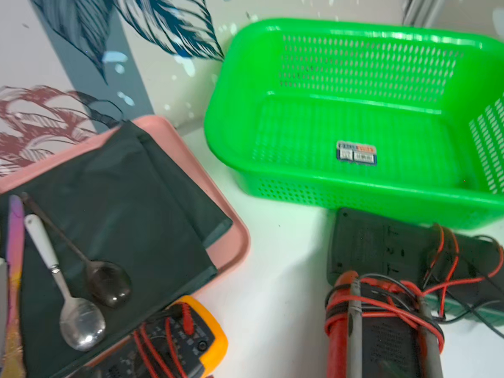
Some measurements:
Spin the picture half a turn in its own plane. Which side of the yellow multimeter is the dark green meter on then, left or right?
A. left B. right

A

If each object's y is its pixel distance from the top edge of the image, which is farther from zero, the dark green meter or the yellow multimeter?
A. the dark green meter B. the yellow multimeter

B

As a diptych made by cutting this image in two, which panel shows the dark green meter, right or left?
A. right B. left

A

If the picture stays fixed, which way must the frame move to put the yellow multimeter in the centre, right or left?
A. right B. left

B

